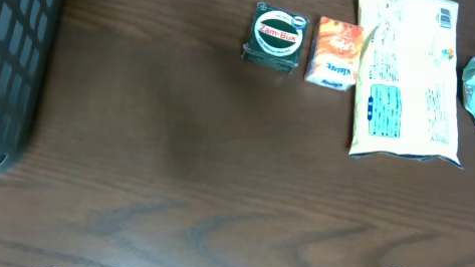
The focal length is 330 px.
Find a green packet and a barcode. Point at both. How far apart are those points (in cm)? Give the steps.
Green packet: at (272, 47), depth ≈ 36.0 cm
Barcode: at (444, 14), depth ≈ 37.7 cm
Gap in the image plane ≈ 21.0 cm
Depth gap = 37.7 - 36.0 = 1.7 cm
Straight-line distance = √(gap in the image plane² + depth gap²) = √(21.0² + 1.7²) = 21.1 cm
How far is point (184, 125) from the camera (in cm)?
36.2
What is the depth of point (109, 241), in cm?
33.7
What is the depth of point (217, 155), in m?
0.362
